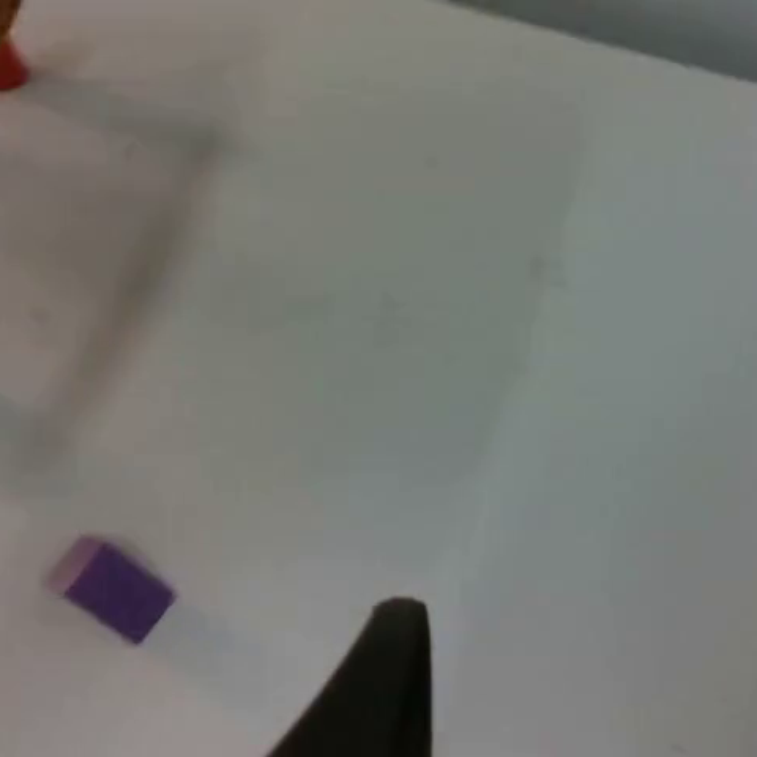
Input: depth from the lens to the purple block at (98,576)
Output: About 17.0 in from the camera.
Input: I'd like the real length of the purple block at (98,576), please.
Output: Maybe 2.2 in.
